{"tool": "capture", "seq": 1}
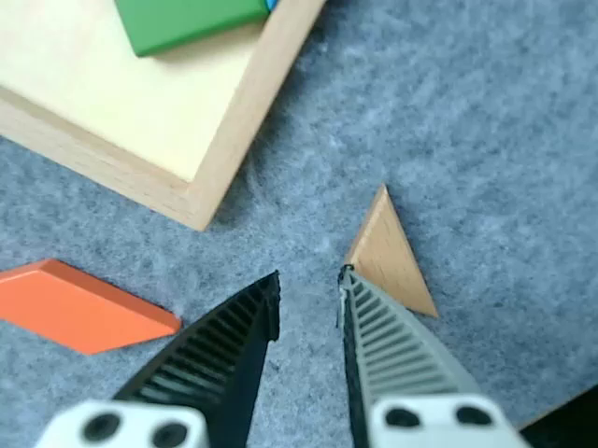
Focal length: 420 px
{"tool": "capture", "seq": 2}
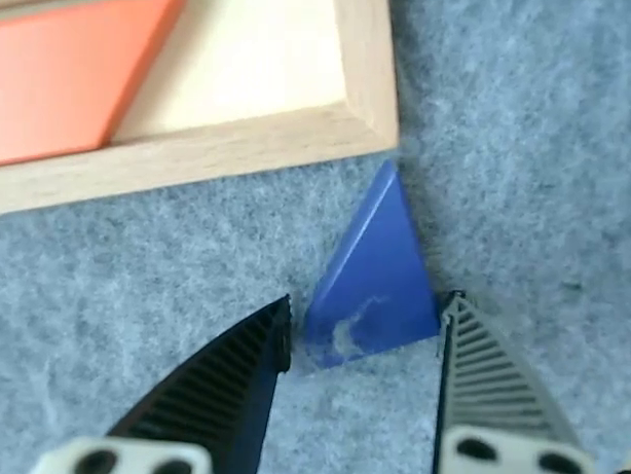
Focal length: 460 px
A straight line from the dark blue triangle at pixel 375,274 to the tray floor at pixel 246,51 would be 6 cm long.
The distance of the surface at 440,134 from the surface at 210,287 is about 7 cm.
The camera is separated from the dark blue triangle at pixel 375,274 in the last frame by 11 cm.
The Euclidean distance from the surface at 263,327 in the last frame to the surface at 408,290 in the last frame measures 4 cm.
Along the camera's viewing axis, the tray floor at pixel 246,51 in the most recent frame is 9 cm out.
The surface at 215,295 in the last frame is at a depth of 12 cm.
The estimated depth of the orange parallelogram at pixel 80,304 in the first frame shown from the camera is 14 cm.
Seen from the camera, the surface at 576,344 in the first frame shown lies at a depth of 15 cm.
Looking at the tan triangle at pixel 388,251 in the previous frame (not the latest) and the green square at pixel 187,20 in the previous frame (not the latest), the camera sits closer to the green square.
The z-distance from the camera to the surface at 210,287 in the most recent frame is 12 cm.
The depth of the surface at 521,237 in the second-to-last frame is 13 cm.
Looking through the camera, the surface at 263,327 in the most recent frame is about 11 cm away.
